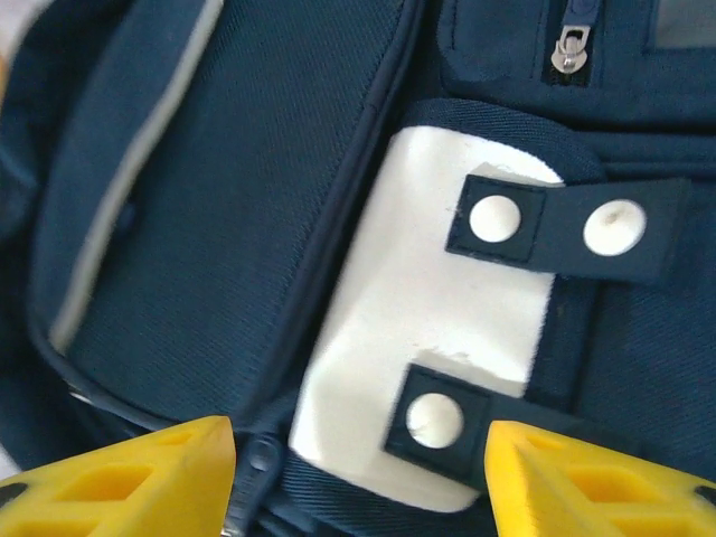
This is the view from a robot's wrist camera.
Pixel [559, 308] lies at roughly 115 mm from the camera.
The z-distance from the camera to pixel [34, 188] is 215 mm.
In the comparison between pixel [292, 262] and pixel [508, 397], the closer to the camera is pixel [508, 397].
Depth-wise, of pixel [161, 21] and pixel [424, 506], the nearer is pixel [424, 506].
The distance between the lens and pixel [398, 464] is 116 mm.
